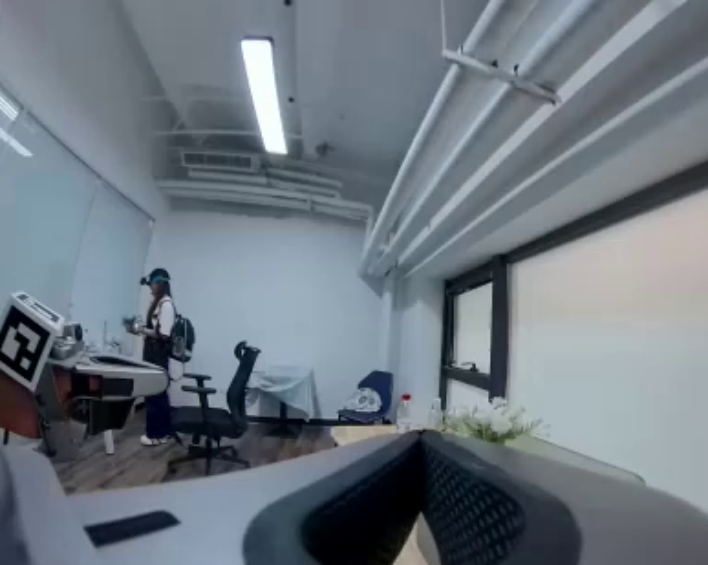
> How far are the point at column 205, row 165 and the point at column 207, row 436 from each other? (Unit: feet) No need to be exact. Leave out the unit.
9
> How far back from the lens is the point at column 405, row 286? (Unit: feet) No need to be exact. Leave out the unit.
10
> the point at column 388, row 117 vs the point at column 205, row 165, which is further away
point at column 205, row 165
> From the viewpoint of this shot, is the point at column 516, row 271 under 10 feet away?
yes
